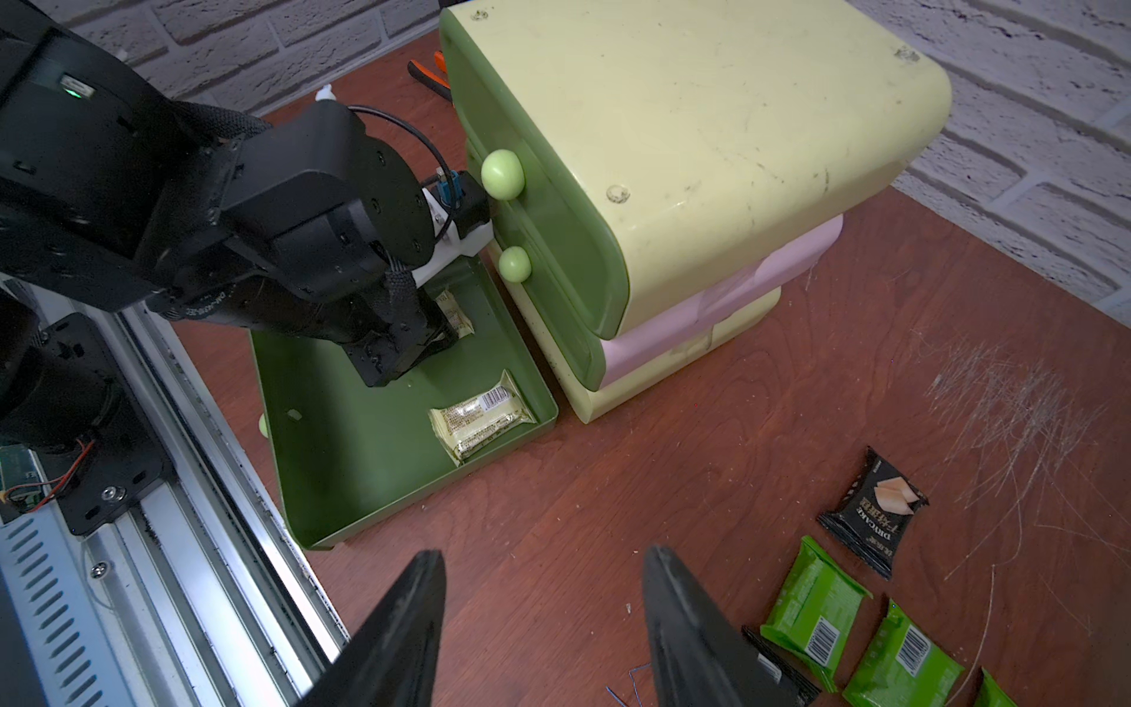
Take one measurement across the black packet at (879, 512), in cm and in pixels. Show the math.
Physical size ≈ 7.5 cm
Endpoints: (852, 550), (905, 478)
Size in pixels = sqrt((905 - 852)^2 + (550 - 478)^2) = 89 px
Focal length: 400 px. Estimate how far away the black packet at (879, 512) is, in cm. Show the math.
Distance = focal length * physical size / size in pixels = 400 * 7.5 / 89 = 33.7 cm
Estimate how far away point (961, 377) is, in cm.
38.3
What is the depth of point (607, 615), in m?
0.292
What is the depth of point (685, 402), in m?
0.361
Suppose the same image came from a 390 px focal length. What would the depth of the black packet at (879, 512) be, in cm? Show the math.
Distance = focal length * physical size / size in pixels = 390 * 7.5 / 89 = 32.9 cm
